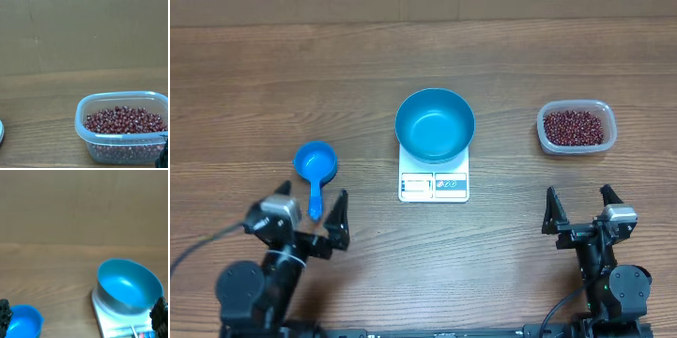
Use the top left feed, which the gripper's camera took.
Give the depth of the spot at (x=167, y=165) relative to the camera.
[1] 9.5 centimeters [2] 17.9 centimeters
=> [1] 9.5 centimeters
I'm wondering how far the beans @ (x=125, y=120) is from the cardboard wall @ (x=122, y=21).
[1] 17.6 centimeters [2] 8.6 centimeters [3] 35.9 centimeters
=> [3] 35.9 centimeters
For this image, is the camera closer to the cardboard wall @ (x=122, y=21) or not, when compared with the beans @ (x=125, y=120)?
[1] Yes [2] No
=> [2] No
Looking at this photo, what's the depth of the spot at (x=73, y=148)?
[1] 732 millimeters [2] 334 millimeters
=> [2] 334 millimeters
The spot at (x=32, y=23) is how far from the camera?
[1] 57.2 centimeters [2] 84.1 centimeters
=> [1] 57.2 centimeters
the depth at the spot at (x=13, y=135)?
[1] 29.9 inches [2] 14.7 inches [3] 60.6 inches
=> [2] 14.7 inches
